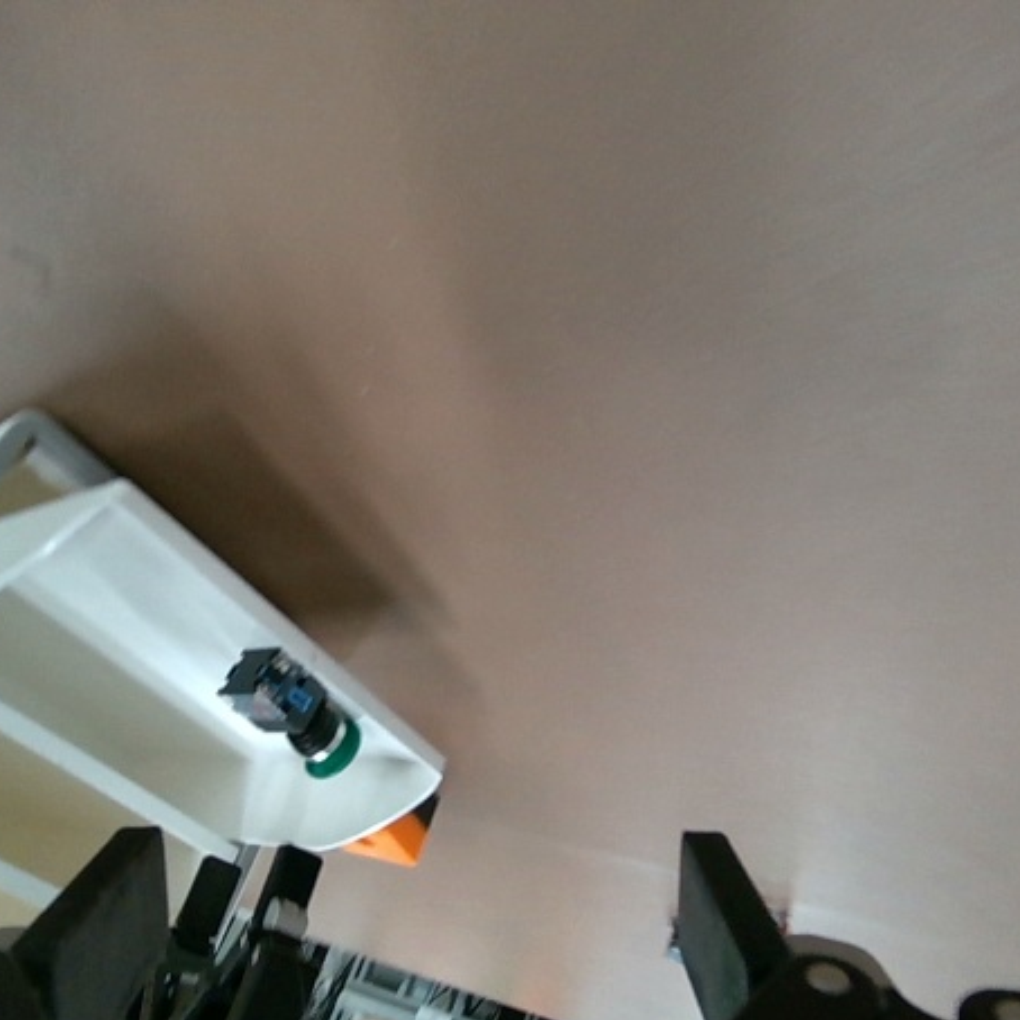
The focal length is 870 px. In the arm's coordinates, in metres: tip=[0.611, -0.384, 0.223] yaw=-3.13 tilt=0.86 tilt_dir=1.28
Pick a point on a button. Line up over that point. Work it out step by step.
Button: at (293, 708)
Where the gripper would land: (650, 238)
Offset right in the image ≈ -0.135 m
Offset up in the image ≈ -0.237 m
Image right, in the arm's axes = (cos(yaw), sin(yaw)) = (cos(-3.13), sin(-3.13)) = (-1.000, -0.012)
Image up, in the arm's axes = (-sin(yaw), cos(yaw)) = (0.012, -1.000)
Move = offset right · image right + offset up · image up = -0.135 · (-1.000, -0.012) + (-0.237) · (0.012, -1.000) = (0.132, 0.239) m
Target = tip + move = (0.611, -0.384) + (0.132, 0.239) = (0.743, -0.145) m
Distance to move = √(0.132² + 0.239²) = 0.273 m
Lined up to begin with (within 0.02 m)? 0.273 ≥ 0.02, so no
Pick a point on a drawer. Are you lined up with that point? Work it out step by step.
Drawer: at (135, 641)
Where the gripper would land: (650, 238)
Offset right in the image ≈ -0.262 m
Offset up in the image ≈ -0.276 m
Image right, in the arm's axes = (cos(yaw), sin(yaw)) = (cos(-3.13), sin(-3.13)) = (-1.000, -0.012)
Image up, in the arm's axes = (-sin(yaw), cos(yaw)) = (0.012, -1.000)
Move = offset right · image right + offset up · image up = -0.262 · (-1.000, -0.012) + (-0.276) · (0.012, -1.000) = (0.259, 0.279) m
Target = tip + move = (0.611, -0.384) + (0.259, 0.279) = (0.870, -0.105) m
Distance to move = √(0.259² + 0.279²) = 0.381 m
Lined up (within 0.02 m)? 0.381 ≥ 0.02, so no
